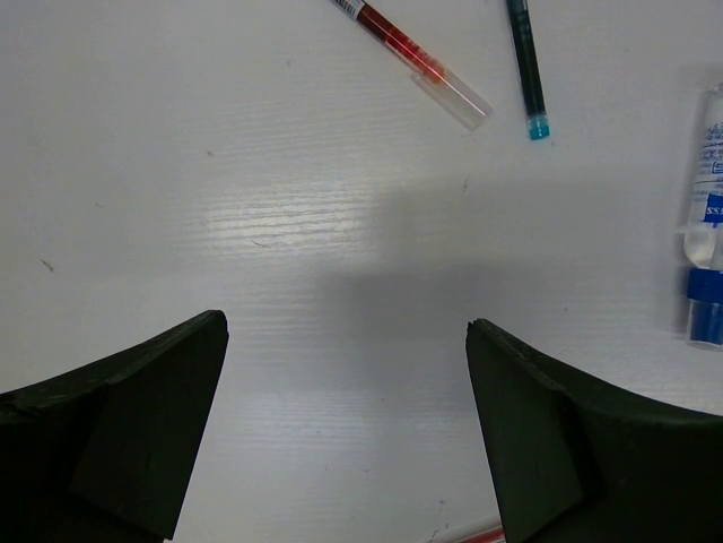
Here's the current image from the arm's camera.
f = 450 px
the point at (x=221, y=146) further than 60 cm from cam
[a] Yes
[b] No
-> [b]
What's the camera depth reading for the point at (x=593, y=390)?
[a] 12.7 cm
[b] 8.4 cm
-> [b]
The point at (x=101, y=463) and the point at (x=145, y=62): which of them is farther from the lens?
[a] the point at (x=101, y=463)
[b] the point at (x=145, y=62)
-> [b]
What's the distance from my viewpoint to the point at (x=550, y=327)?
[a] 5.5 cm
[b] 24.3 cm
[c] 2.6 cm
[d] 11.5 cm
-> [b]
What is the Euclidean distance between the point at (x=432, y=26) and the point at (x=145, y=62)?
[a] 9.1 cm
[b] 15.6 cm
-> [b]
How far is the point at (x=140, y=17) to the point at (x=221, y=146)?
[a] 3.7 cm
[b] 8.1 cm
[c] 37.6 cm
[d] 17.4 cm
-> [b]
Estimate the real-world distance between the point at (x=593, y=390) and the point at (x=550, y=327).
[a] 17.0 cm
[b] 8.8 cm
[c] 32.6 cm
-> [a]
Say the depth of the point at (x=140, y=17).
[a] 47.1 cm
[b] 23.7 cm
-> [b]
